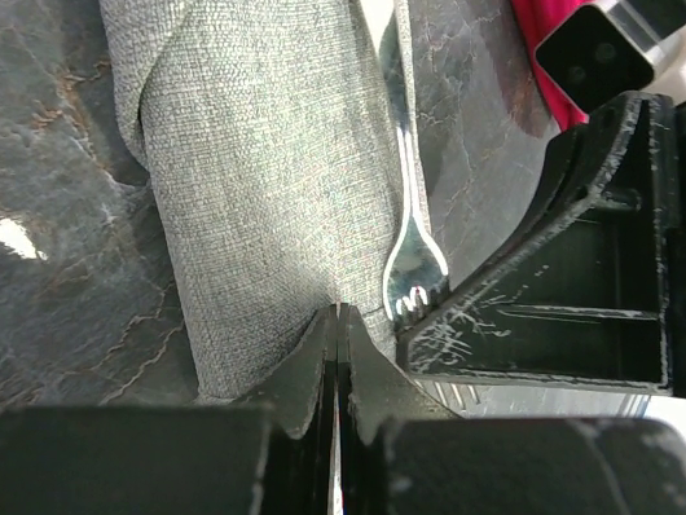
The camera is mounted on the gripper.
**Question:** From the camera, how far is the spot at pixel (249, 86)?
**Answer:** 0.127 m

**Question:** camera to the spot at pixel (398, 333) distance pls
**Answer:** 0.168 m

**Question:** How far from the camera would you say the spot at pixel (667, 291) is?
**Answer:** 0.157 m

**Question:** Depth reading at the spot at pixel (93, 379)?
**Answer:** 0.114 m

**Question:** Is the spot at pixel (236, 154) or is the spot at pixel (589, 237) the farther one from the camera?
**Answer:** The spot at pixel (589, 237)

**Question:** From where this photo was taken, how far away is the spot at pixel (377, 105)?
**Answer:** 0.157 m

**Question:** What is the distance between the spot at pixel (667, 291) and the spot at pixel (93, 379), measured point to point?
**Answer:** 0.164 m

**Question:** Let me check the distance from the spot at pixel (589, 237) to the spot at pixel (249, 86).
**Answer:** 0.122 m

